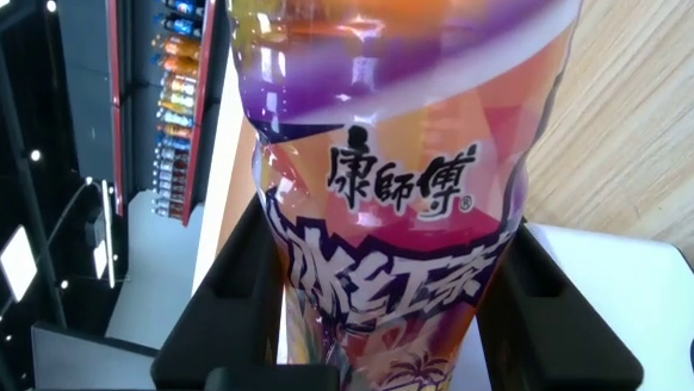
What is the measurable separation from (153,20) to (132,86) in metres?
0.337

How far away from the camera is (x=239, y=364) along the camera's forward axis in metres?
0.068

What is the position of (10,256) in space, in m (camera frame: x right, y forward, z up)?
(-2.688, 3.130, -0.491)

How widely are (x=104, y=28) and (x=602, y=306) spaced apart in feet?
6.887

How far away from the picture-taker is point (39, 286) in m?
3.554

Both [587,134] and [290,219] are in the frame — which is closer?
[290,219]

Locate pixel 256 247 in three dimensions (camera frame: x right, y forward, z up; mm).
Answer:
(-22, 95, -13)

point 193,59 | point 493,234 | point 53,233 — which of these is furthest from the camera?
point 53,233

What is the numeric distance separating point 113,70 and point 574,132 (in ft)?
6.442

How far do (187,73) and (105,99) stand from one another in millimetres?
457

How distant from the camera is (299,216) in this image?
76 millimetres

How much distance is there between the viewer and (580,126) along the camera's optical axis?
0.216 metres

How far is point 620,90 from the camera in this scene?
0.647ft

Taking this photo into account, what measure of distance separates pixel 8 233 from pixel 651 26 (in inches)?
159.17

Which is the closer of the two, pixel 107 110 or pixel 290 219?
pixel 290 219

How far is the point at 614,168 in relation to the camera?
19.2 cm

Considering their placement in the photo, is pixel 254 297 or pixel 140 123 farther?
pixel 140 123

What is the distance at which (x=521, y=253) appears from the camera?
93 mm

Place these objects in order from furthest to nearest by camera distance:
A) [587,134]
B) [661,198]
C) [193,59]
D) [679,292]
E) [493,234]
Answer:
1. [193,59]
2. [587,134]
3. [661,198]
4. [679,292]
5. [493,234]

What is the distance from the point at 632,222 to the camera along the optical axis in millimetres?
180

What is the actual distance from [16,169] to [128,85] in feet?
6.523

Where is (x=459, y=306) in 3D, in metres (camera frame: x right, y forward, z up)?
(0.025, 0.089, -0.025)

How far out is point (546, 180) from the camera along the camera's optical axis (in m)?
0.232
